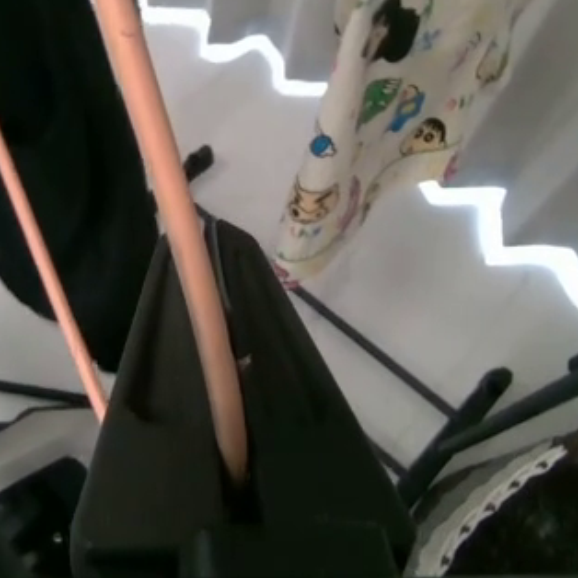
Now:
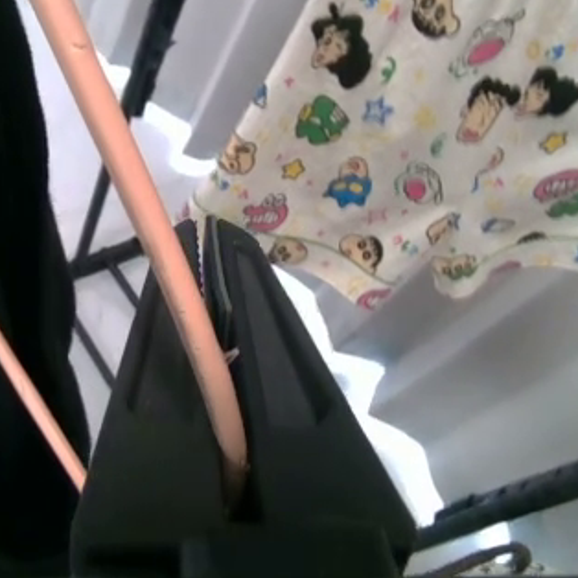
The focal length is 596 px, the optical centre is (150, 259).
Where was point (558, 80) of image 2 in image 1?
out of view
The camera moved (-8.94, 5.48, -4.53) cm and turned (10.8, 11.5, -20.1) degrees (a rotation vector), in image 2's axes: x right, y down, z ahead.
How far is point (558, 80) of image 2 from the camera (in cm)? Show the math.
Match in image 1: out of view, so can't triangulate
Depth by eye ≈ 47.3 cm
